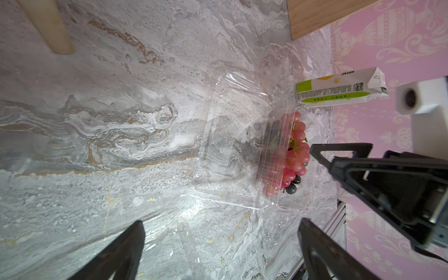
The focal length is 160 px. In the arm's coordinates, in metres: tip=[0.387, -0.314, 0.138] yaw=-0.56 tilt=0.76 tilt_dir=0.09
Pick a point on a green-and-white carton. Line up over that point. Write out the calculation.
Green-and-white carton: pixel (340, 91)
Where the gripper would land: (162, 178)
Error right in the picture ≈ 0.297 m
Error up in the picture ≈ 0.123 m
Picture right, in the arm's axes = (cos(yaw), sin(yaw)) = (cos(-0.56), sin(-0.56)) = (0.847, -0.531)
Picture up, in the arm's axes = (-sin(yaw), cos(yaw)) = (0.531, 0.847)
Move = error right · picture right + error up · picture up = 0.297 · (0.847, -0.531) + 0.123 · (0.531, 0.847) = (0.317, -0.054) m
Target = tip + move = (0.387, -0.314) + (0.317, -0.054) = (0.704, -0.368) m
Length of the move = √(0.317² + (-0.054)²) = 0.322 m
Lined up before moving (within 0.02 m)? 0.322 ≥ 0.02, so no
